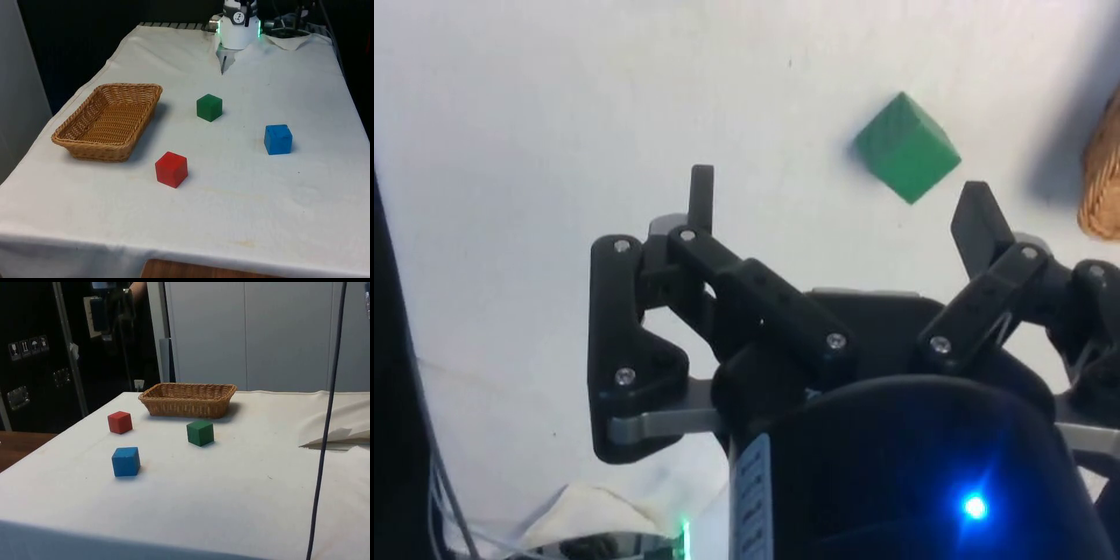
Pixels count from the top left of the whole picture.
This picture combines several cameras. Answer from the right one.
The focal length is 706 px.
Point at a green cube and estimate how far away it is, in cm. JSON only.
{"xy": [908, 148], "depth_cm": 50.4}
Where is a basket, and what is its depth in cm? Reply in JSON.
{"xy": [1103, 176], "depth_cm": 52.0}
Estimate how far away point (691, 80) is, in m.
0.51
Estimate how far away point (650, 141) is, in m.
0.54
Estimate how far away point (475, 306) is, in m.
0.62
